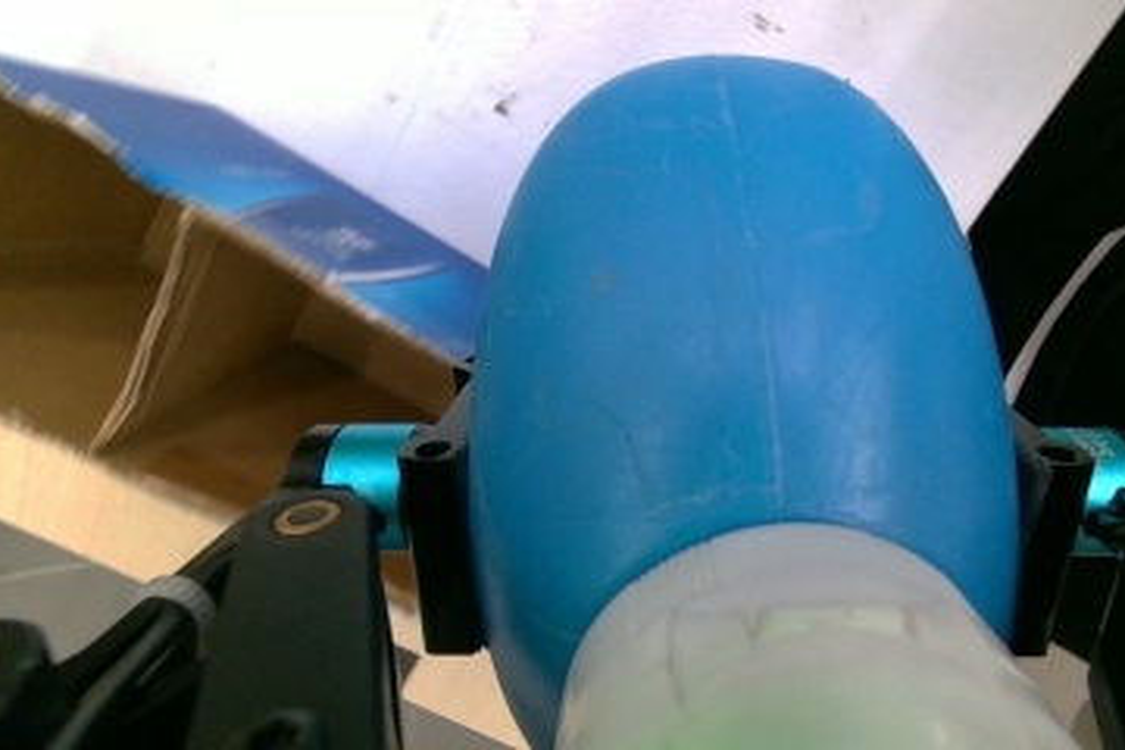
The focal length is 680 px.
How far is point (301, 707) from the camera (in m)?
0.052
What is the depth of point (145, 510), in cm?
43.0
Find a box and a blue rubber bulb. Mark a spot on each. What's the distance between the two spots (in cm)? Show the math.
Box: at (226, 307), depth ~ 27.6 cm
Blue rubber bulb: at (739, 376), depth ~ 7.1 cm
Offset in the image plane ~ 18.6 cm
Depth offset = 27.6 - 7.1 = 20.5 cm
Total distance = sqrt(offset in the image plane**2 + depth offset**2) = sqrt(18.6**2 + 20.5**2) = 27.7 cm
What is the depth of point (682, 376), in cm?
7.1
